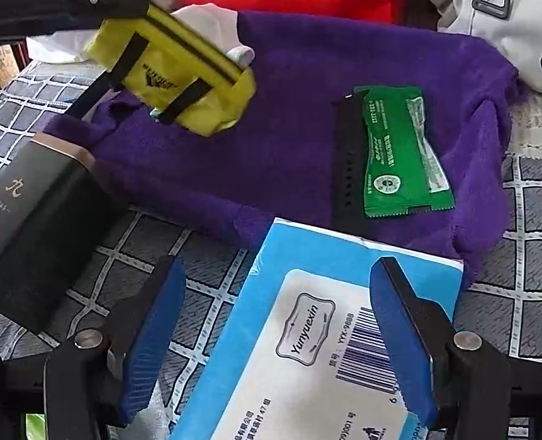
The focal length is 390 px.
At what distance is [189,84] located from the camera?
23.1 centimetres

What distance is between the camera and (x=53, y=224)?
0.703ft

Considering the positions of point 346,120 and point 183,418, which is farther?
point 346,120

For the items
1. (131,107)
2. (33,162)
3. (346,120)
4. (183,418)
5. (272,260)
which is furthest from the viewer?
(131,107)

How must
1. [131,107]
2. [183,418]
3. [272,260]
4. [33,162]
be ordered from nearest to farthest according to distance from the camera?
1. [183,418]
2. [272,260]
3. [33,162]
4. [131,107]

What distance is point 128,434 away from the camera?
18.4 centimetres

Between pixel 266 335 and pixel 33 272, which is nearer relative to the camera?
pixel 266 335

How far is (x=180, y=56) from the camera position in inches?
8.45

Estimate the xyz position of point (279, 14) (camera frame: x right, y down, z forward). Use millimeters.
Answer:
(7, -186, 319)

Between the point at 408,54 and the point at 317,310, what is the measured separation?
0.233 metres

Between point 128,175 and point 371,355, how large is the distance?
187 mm

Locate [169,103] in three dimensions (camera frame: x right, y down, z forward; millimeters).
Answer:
(-68, -75, 241)

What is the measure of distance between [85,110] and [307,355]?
295 mm

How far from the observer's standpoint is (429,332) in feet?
0.272

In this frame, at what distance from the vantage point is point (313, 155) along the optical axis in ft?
0.860

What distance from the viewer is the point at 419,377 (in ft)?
0.254

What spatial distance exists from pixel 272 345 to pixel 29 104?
16.37 inches

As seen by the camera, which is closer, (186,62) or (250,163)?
(186,62)

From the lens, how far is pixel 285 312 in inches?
5.98

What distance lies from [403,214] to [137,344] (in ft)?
0.580

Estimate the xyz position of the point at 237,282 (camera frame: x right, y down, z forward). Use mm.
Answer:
(-20, 37, 226)

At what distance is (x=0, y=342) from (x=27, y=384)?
221 mm

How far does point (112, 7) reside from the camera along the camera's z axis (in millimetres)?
165
